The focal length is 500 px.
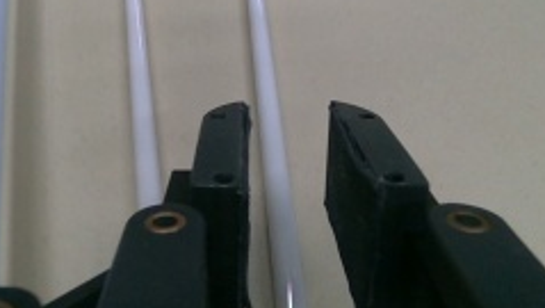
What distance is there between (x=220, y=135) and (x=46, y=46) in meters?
0.08

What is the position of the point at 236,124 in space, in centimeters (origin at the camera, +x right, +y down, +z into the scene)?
(-0.7, -0.6, 9.2)

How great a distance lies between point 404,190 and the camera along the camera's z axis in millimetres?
75

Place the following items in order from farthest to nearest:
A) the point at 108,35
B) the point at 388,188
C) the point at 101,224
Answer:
the point at 108,35 → the point at 101,224 → the point at 388,188

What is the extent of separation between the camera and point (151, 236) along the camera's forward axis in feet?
0.22

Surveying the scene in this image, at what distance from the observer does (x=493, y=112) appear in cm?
15.9

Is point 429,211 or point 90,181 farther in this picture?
point 90,181

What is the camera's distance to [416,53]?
16.5 centimetres

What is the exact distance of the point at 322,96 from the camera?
0.15 metres

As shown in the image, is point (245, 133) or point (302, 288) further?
point (302, 288)

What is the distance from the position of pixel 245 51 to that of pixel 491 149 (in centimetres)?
8.0

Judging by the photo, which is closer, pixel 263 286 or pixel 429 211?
pixel 429 211

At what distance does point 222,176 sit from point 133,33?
9.0cm

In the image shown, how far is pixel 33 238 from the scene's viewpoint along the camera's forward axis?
115mm

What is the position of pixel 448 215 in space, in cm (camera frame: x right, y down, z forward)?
(2.5, 0.9, 7.4)

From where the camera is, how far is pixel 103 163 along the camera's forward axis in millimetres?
129

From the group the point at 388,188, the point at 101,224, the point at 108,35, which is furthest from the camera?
the point at 108,35

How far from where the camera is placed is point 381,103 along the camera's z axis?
0.15 m

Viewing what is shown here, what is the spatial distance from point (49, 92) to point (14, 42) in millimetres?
16

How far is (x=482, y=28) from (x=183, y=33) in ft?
0.34

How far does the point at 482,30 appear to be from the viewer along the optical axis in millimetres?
175

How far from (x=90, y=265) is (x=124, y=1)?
0.282 ft

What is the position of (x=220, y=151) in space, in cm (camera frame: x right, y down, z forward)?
(-0.9, 0.0, 8.3)
